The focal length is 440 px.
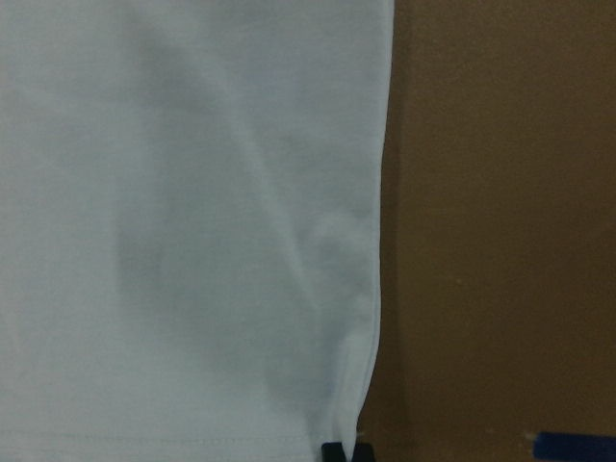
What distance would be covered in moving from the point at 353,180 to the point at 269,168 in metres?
0.03

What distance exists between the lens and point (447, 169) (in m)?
0.15

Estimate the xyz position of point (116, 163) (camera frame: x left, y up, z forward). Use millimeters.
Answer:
(72, 25, 166)

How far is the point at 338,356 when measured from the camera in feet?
0.53

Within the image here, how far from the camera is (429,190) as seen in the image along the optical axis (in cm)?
15.4

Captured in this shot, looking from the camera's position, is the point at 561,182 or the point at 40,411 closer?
the point at 561,182

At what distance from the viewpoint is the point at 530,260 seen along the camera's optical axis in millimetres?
152

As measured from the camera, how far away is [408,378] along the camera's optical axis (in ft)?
0.52

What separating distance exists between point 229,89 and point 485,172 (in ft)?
0.31

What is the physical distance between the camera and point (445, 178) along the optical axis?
15.3 cm

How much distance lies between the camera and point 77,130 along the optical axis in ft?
0.55

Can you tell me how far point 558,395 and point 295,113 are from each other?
0.13 metres

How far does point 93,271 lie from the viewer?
16.8 cm

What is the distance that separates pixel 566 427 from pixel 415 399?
5.2 cm

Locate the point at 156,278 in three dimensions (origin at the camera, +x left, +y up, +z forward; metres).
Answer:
(0.057, -0.018, 0.166)

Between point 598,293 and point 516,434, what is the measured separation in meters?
0.06

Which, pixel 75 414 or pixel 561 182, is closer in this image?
pixel 561 182

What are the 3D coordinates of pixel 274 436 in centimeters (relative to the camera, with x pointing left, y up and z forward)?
(1.3, -7.6, 16.4)

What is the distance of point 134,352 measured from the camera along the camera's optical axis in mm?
168

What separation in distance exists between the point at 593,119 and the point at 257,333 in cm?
13.6
